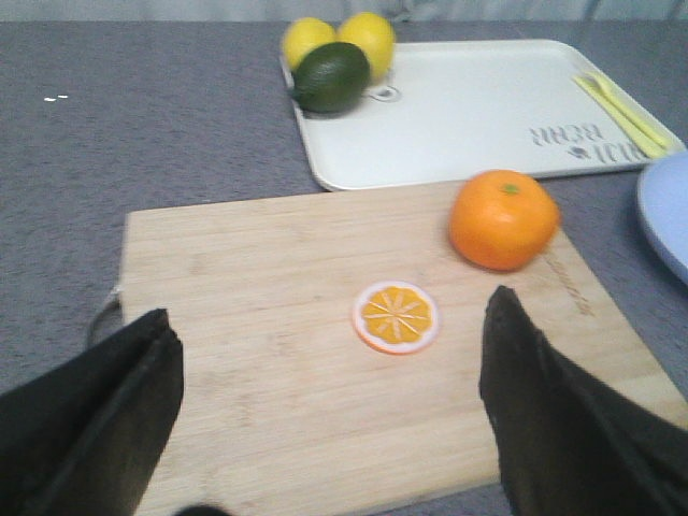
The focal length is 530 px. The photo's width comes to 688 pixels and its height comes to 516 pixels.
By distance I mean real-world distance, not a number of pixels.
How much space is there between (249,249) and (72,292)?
0.120 metres

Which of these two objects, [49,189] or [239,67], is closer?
[49,189]

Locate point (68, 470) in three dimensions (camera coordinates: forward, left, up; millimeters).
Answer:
(71, 37, -32)

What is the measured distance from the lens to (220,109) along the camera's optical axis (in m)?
0.535

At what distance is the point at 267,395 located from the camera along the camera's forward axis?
0.302m

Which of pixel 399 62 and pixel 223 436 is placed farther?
pixel 399 62

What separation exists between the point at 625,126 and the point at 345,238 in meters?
0.356

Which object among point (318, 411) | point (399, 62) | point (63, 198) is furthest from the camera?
point (399, 62)

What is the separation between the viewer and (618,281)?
40.6 cm

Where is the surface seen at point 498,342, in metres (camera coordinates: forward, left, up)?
(0.107, -0.031, -0.022)

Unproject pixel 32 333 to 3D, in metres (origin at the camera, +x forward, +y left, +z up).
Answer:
(0.333, 0.195, -0.062)

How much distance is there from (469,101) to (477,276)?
0.887ft

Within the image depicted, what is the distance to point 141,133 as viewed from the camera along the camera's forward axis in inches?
19.40

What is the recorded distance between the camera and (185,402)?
11.59 inches

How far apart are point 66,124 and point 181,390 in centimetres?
46.6

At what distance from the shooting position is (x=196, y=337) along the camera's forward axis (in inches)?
12.76

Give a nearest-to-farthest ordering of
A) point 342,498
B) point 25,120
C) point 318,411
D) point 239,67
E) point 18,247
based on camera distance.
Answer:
point 342,498 → point 318,411 → point 18,247 → point 25,120 → point 239,67

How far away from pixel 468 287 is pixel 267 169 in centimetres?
20.7

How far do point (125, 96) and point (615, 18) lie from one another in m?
0.716

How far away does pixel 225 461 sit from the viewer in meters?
0.274

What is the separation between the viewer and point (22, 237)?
1.277 feet

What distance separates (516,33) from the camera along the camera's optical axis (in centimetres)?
74.7

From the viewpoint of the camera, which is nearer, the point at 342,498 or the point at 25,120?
the point at 342,498
